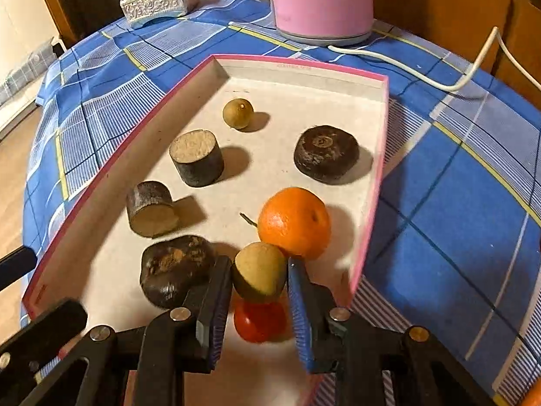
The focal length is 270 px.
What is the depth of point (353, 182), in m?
0.178
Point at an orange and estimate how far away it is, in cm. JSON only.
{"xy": [294, 218], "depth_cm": 12.9}
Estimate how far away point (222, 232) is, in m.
0.170
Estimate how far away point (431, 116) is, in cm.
21.1
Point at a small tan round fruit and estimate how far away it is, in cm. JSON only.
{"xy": [260, 264], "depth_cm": 11.3}
